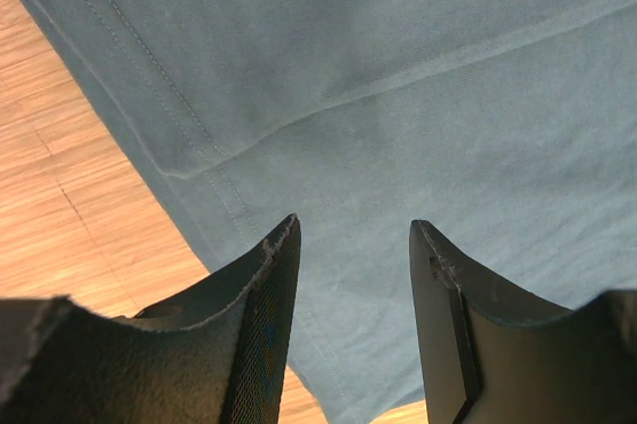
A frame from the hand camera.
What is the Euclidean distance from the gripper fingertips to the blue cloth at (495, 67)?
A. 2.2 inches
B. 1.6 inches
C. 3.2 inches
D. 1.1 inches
C. 3.2 inches
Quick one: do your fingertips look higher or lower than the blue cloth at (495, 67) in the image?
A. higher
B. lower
B. lower
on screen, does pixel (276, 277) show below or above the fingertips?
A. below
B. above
A. below
